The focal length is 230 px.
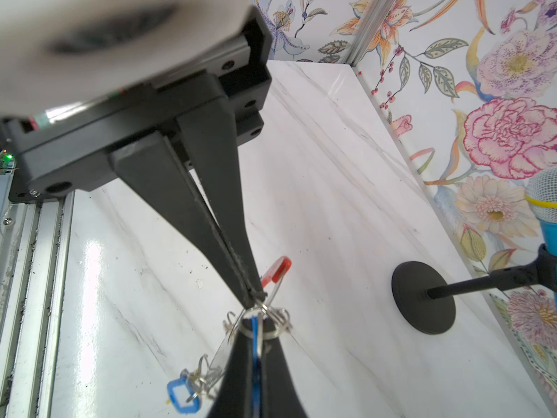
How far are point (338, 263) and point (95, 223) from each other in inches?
16.08

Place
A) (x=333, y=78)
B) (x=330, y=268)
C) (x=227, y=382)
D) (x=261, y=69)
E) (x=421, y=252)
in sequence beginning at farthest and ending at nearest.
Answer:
(x=333, y=78) > (x=421, y=252) > (x=330, y=268) > (x=261, y=69) > (x=227, y=382)

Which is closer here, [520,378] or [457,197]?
[520,378]

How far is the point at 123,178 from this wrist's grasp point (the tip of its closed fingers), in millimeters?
73

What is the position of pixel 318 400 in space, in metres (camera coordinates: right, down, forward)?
(0.051, 0.245, 0.340)

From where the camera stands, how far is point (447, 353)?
0.43m

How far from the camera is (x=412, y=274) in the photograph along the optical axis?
1.517 ft

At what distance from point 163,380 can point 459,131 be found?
0.70m

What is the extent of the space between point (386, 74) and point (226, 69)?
0.74 m

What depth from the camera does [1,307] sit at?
0.27 m

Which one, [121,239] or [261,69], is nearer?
[261,69]

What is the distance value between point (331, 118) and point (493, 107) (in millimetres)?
305

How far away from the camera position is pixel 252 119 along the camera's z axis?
0.13m

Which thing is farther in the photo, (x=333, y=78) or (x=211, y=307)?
(x=333, y=78)

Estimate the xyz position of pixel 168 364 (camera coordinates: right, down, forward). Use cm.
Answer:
(-14.5, 19.0, 30.0)

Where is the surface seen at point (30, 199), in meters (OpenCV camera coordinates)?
(-0.376, -0.013, 0.314)

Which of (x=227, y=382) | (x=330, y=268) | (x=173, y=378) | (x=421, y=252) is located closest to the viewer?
(x=227, y=382)

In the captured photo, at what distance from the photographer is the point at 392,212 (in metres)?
0.53

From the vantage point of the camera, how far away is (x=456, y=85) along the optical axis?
1.780ft

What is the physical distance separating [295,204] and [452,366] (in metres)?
0.35

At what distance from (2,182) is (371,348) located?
626 mm

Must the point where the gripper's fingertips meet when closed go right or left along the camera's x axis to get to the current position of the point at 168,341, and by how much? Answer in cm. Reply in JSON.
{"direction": "left", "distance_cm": 13.9}

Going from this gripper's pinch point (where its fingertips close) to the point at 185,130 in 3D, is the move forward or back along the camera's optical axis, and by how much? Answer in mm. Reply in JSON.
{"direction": "back", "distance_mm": 18}

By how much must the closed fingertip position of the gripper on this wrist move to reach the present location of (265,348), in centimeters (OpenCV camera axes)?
(0.7, -0.4, -1.8)

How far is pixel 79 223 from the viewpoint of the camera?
32.9 cm

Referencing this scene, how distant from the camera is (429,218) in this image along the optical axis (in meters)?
0.55

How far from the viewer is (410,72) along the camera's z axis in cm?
62.5
